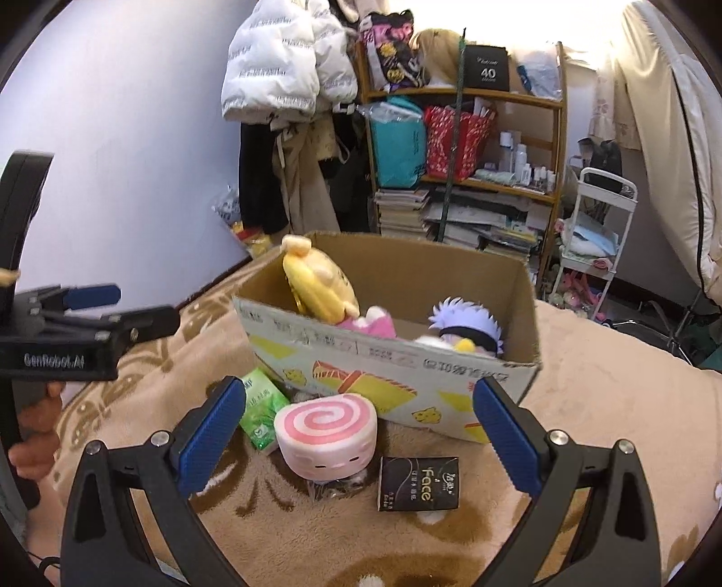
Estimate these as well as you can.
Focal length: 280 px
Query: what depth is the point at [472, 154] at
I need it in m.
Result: I'd say 0.771 metres.
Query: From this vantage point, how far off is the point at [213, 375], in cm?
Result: That's 29.3 centimetres.
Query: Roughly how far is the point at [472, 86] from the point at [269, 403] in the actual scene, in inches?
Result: Roughly 37.3 inches in a straight line.
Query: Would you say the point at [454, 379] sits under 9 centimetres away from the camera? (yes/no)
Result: No.
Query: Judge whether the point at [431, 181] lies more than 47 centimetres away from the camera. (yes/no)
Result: Yes.
